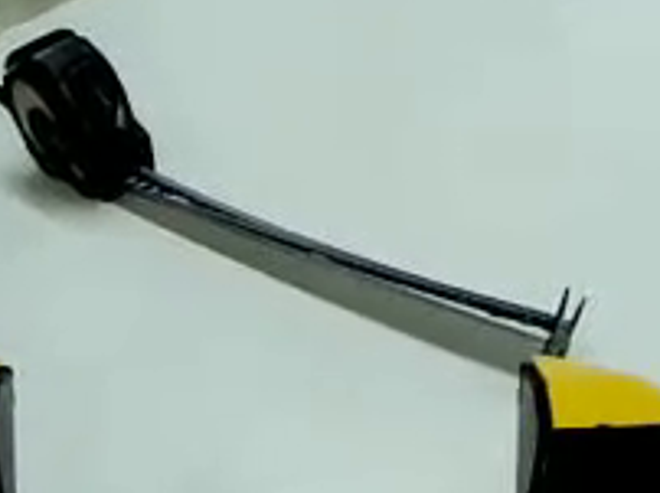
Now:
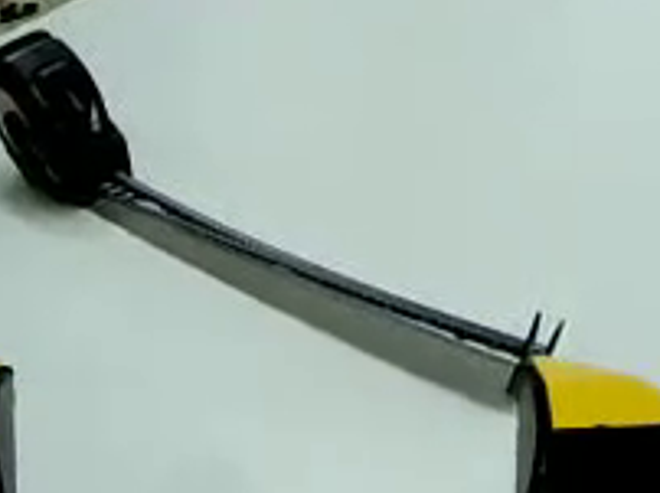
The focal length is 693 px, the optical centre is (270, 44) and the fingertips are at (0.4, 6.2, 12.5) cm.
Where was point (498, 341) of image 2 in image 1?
[530, 317]
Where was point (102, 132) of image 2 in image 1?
[127, 128]
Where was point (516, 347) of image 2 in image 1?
[547, 322]
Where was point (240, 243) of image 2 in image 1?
[271, 232]
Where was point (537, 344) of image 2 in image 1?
[563, 320]
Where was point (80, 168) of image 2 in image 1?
[105, 163]
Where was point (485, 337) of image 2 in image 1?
[517, 314]
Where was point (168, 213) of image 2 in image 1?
[195, 206]
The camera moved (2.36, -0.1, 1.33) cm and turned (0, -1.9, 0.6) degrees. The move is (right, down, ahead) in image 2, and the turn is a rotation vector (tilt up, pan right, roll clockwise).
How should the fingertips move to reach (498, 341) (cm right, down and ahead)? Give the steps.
Same point in image 1: (530, 317)
Lens distortion: too large to triangulate
Estimated depth: about 18.9 cm
Right of the camera: about 6.9 cm
Down from the camera: about 9.0 cm
Offset = (right, down, depth) - fingertips = (6.9, 9.0, 18.9) - (0.4, 6.2, 12.5) = (6.5, 2.8, 6.4) cm
Between the fingers? no
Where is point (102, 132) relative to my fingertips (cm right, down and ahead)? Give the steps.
Same point in image 1: (127, 128)
Lens distortion: small
With the camera's turn undone = (127, 128) rotated by (0, 1.9, -0.6) degrees = (152, 129)
Disparity in x = 152 - 102 = 50 px
Pixels from centre = 152 - 270 = -118 px
Depth = (focal length * move right - pixels from centre * move ahead) / disparity = (693 * 2.36 - (-118) * 1.33) / 50 = (1635.48 - (-156.94)) / 50 = 1792.42 / 50 = 35.8 cm
Right of the camera: about -8.9 cm
Down from the camera: about 4.7 cm
Offset = (right, down, depth) - fingertips = (-8.9, 4.7, 35.8) - (0.4, 6.2, 12.5) = (-9.3, -1.5, 23.3) cm
Between the fingers? no
